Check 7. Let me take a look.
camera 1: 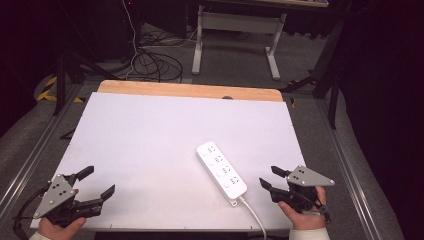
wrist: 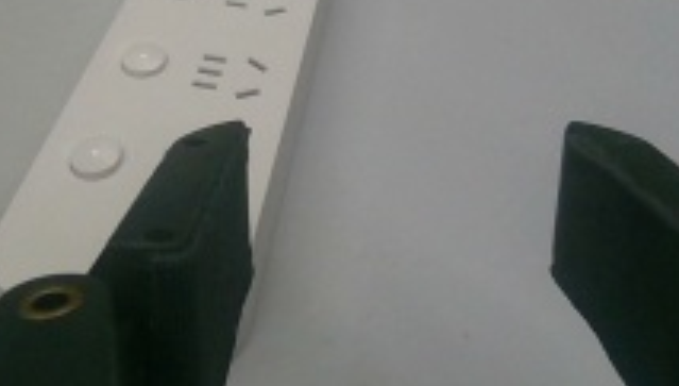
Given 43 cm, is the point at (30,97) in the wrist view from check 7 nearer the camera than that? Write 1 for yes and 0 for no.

1

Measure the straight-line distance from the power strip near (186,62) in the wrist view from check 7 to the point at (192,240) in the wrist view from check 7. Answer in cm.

16.3 cm

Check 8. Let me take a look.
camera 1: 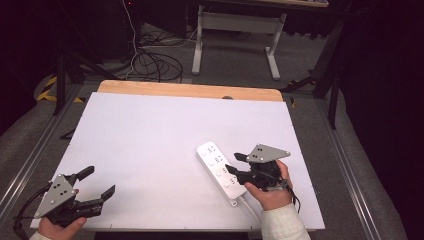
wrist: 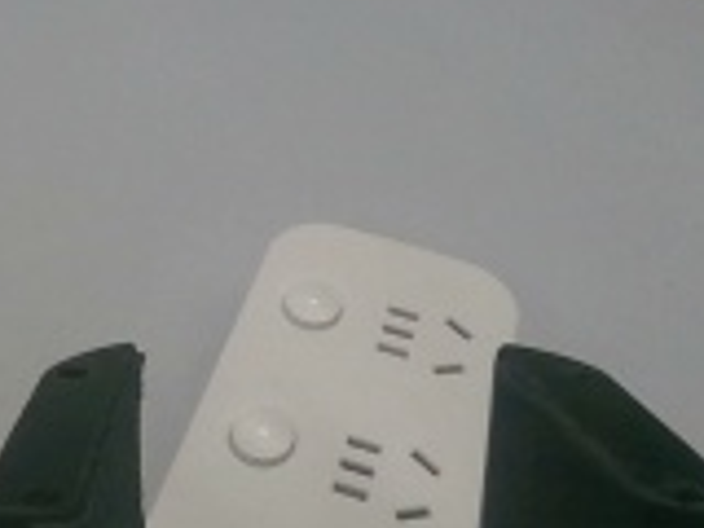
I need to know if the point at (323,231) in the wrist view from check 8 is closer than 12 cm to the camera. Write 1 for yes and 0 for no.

0

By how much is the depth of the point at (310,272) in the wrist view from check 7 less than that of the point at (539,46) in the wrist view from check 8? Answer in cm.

18.9 cm

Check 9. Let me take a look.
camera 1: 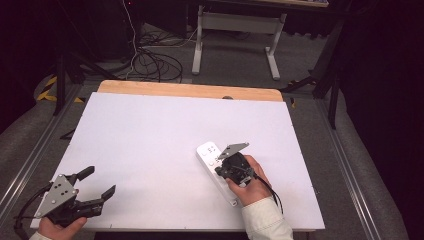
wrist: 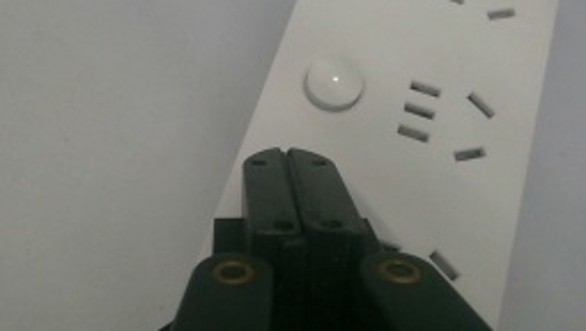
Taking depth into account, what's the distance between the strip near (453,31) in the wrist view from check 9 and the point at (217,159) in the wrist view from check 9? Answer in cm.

7.6 cm

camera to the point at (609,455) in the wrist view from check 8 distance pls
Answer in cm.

8.1 cm

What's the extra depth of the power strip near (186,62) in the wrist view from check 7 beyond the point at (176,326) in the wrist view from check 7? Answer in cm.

15.3 cm

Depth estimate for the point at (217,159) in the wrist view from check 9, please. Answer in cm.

15.4 cm

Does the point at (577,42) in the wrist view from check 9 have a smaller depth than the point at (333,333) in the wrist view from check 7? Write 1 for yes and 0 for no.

1

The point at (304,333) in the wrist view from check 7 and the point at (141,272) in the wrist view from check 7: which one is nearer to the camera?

the point at (141,272) in the wrist view from check 7

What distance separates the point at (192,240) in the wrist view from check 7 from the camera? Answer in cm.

7.4 cm

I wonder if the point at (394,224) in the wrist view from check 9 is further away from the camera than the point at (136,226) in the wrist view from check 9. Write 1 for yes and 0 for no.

0

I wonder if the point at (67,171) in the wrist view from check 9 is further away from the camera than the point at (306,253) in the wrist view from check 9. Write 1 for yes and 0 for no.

1

